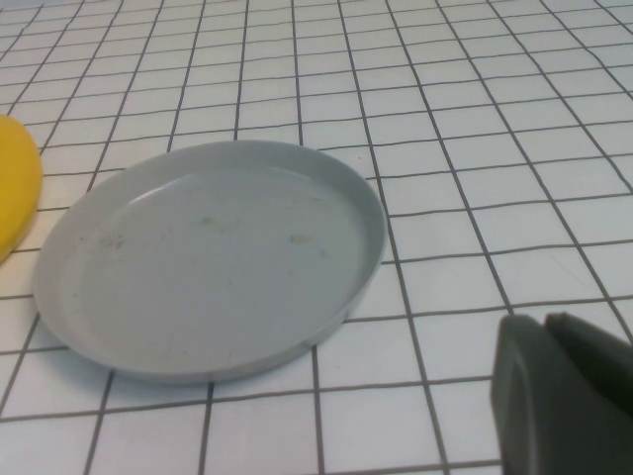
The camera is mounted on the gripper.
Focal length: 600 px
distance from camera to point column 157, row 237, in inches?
Depth: 13.9 in.

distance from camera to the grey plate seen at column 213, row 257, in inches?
Depth: 13.3 in.

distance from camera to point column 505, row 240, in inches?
Depth: 12.9 in.

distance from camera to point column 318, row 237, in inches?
Depth: 13.4 in.

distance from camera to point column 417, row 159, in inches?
Depth: 15.5 in.

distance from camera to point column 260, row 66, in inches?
Depth: 20.6 in.

